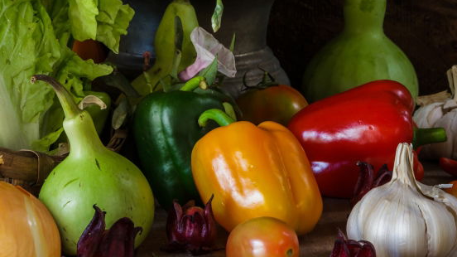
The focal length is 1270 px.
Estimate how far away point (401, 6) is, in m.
1.032
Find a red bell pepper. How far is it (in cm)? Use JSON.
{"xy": [358, 133], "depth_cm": 87.0}
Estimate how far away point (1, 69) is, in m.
0.803
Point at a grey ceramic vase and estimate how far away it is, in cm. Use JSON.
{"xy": [233, 21], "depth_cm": 92.2}
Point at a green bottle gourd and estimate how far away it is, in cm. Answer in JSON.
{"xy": [359, 39], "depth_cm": 96.6}
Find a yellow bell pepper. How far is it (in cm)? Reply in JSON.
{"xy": [256, 174], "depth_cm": 79.7}
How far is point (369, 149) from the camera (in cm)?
86.9
